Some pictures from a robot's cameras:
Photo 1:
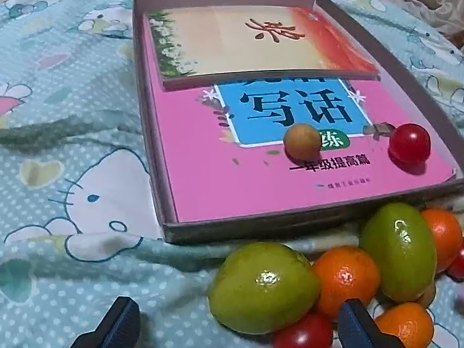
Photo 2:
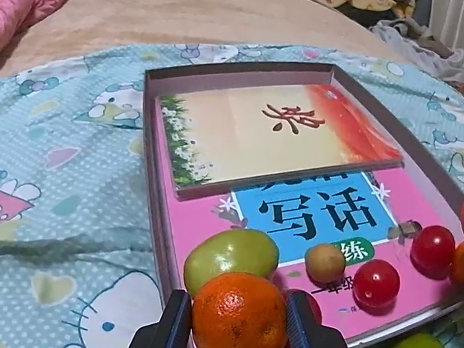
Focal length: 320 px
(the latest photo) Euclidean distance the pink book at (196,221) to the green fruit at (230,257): 7 centimetres
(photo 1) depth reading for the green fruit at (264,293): 13 centimetres
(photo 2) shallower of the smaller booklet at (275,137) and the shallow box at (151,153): the shallow box
